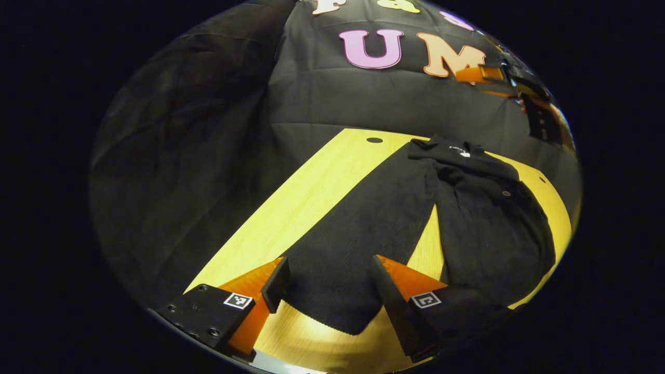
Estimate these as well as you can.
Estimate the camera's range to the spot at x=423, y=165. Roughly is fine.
29 cm
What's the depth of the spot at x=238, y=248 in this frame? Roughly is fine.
16 cm
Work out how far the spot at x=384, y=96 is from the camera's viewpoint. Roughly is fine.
56 cm
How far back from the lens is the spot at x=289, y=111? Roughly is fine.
73 cm
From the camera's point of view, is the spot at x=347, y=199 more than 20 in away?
No
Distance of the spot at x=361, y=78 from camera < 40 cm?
No
